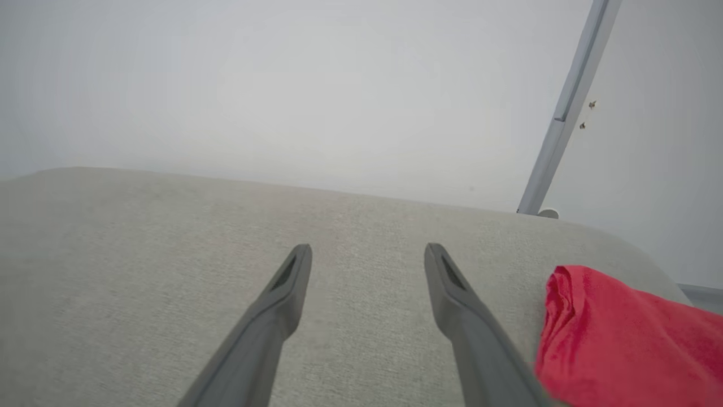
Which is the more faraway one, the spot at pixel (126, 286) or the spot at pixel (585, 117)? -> the spot at pixel (585, 117)
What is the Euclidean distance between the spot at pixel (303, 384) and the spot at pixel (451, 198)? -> 0.479 metres
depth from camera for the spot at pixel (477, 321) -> 0.073 metres
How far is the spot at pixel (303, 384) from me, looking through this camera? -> 0.192 metres
